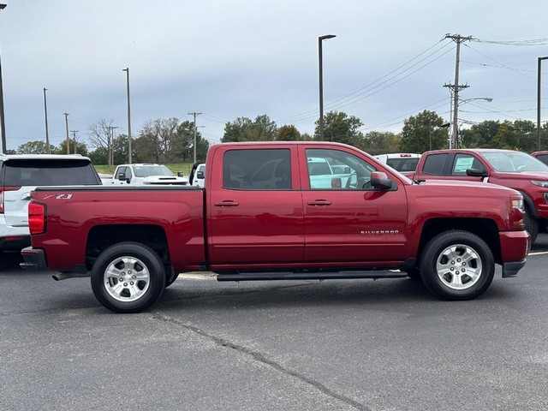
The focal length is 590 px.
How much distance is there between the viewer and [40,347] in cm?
541

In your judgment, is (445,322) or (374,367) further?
(445,322)

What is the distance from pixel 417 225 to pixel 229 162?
2276 mm

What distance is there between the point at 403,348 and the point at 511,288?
311cm

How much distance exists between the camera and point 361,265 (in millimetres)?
6863

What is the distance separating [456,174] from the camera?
1188 cm

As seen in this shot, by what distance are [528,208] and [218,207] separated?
6.61 m

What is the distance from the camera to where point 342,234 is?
21.9 ft

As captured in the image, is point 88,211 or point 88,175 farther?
point 88,175

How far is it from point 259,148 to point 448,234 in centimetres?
242

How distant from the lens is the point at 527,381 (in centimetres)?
434

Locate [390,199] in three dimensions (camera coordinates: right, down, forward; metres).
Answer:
(1.33, -0.06, 6.71)

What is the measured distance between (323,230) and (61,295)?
3.61 metres

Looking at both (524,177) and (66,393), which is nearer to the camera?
(66,393)

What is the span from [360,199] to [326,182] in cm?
44

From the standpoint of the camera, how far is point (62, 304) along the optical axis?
7203 millimetres

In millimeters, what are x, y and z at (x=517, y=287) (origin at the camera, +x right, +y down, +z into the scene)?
(3164, 1062, 7645)

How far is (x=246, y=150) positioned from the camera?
6.90 metres

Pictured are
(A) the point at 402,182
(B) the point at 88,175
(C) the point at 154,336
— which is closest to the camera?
(C) the point at 154,336

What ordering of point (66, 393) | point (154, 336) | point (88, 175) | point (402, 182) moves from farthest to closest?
point (88, 175), point (402, 182), point (154, 336), point (66, 393)

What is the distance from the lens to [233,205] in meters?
6.58

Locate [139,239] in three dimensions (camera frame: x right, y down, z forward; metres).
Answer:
(-1.60, 0.40, 6.98)

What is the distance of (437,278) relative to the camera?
6785 millimetres
